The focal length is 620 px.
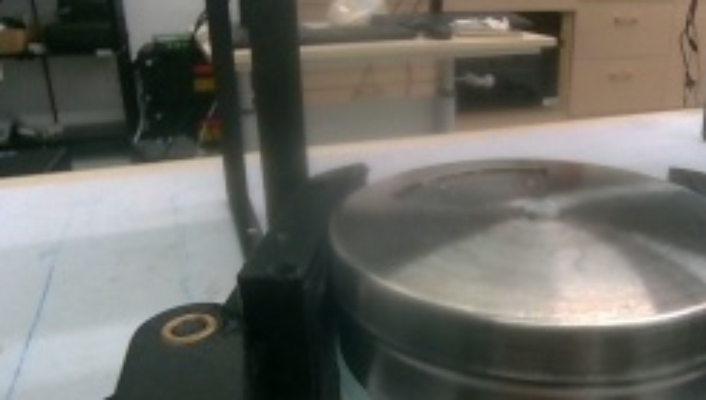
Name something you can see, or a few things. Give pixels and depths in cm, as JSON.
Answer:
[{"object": "round brushed-metal lid", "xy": [547, 244], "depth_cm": 7.7}]

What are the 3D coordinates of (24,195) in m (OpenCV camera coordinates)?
(-0.187, -0.003, 0.393)

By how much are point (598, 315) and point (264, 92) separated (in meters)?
0.12

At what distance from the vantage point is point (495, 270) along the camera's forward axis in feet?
0.23

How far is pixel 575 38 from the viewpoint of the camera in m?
2.74

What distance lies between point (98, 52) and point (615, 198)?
2922mm

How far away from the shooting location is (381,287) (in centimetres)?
7.1

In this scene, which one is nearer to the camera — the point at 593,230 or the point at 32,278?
the point at 593,230

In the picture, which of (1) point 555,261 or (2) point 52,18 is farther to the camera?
(2) point 52,18

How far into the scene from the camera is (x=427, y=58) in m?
1.32

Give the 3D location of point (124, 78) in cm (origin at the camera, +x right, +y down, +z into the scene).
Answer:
(-95.3, -52.0, 280.3)

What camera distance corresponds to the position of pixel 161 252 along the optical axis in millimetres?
311

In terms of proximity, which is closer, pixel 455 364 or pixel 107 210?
pixel 455 364

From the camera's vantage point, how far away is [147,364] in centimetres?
6.8

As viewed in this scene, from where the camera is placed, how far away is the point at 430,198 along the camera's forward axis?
0.307 feet

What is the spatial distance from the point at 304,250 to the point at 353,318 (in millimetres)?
11

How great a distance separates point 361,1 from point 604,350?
5.627ft

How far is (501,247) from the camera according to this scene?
0.254 feet
